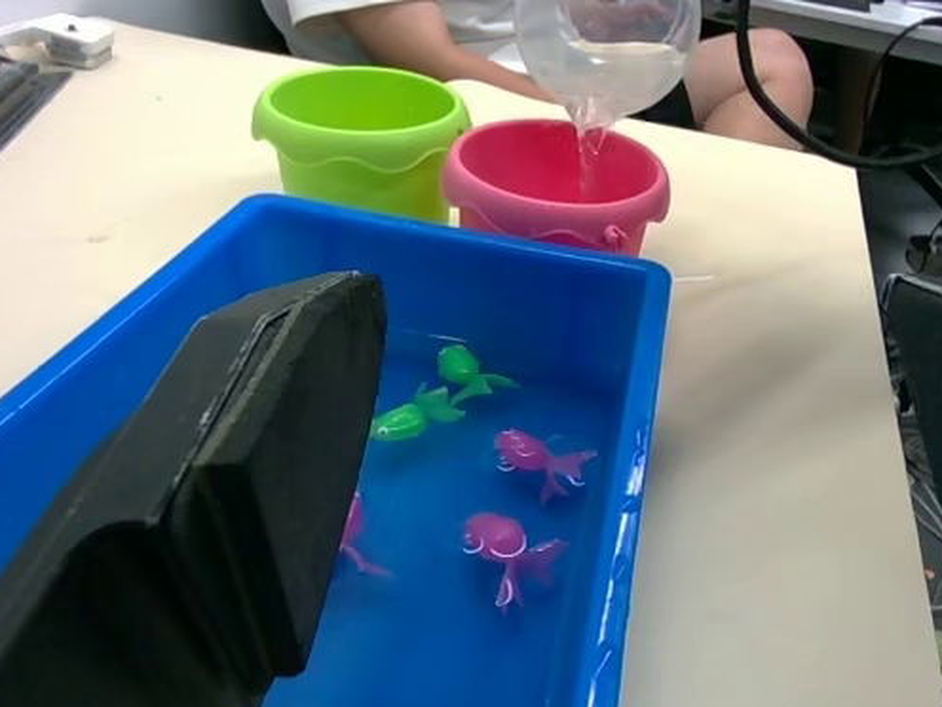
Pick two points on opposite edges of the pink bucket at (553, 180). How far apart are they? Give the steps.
Physical span: about 10.9 cm
Opposite edges: (447, 163), (670, 200)
Span in the image = sqrt((670 - 447)^2 + (200 - 163)^2) = 226 px
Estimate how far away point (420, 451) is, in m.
0.300
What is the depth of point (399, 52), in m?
0.811
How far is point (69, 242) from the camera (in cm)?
41.8
